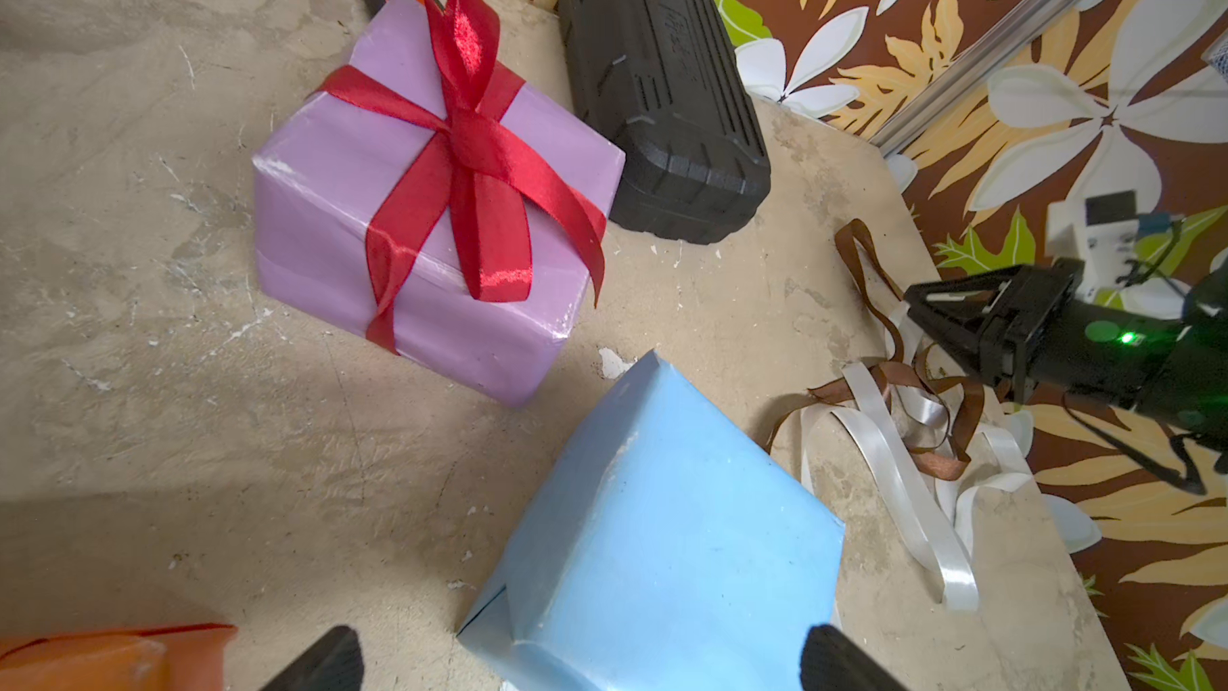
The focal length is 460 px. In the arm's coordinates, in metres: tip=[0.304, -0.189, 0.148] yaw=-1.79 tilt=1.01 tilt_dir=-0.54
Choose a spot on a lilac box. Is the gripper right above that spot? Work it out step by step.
Lilac box: at (335, 206)
Going straight down, the gripper lands at: (459, 644)
Offset right in the picture: about -0.076 m
Offset up in the picture: about 0.136 m
Picture right, in the arm's axes = (cos(yaw), sin(yaw)) = (cos(-1.79), sin(-1.79)) = (-0.217, -0.976)
Picture up, in the arm's axes = (-sin(yaw), cos(yaw)) = (0.976, -0.217)
Move = offset right * picture right + offset up * picture up = -0.076 * (-0.217, -0.976) + 0.136 * (0.976, -0.217) = (0.149, 0.045) m
Target = tip + move = (0.304, -0.189) + (0.149, 0.045) = (0.453, -0.144) m
Distance to move = sqrt(0.149^2 + 0.045^2) = 0.156 m
Lined up (within 0.02 m)? 0.156 >= 0.02, so no
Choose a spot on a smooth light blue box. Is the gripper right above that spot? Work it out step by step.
Smooth light blue box: at (661, 557)
Going straight down, the gripper lands at: (459, 644)
Offset right in the picture: about 0.060 m
Offset up in the picture: about 0.029 m
Picture right, in the arm's axes = (cos(yaw), sin(yaw)) = (cos(-1.79), sin(-1.79)) = (-0.217, -0.976)
Picture up, in the arm's axes = (-sin(yaw), cos(yaw)) = (0.976, -0.217)
Move = offset right * picture right + offset up * picture up = 0.060 * (-0.217, -0.976) + 0.029 * (0.976, -0.217) = (0.015, -0.065) m
Target = tip + move = (0.304, -0.189) + (0.015, -0.065) = (0.319, -0.254) m
Distance to move = sqrt(0.015^2 + (-0.065)^2) = 0.067 m
Lined up (within 0.02 m)? 0.067 >= 0.02, so no
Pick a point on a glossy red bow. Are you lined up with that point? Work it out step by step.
Glossy red bow: at (475, 170)
Going straight down, the gripper lands at: (459, 644)
Offset right in the picture: about -0.032 m (measured in the arm's xy plane; from this camera angle, the point appears right of the landing spot)
Offset up in the picture: about 0.156 m
Picture right, in the arm's axes = (cos(yaw), sin(yaw)) = (cos(-1.79), sin(-1.79)) = (-0.217, -0.976)
Picture up, in the arm's axes = (-sin(yaw), cos(yaw)) = (0.976, -0.217)
Move = offset right * picture right + offset up * picture up = -0.032 * (-0.217, -0.976) + 0.156 * (0.976, -0.217) = (0.159, -0.003) m
Target = tip + move = (0.304, -0.189) + (0.159, -0.003) = (0.463, -0.192) m
Distance to move = sqrt(0.159^2 + (-0.003)^2) = 0.159 m
Lined up (within 0.02 m)? 0.159 >= 0.02, so no
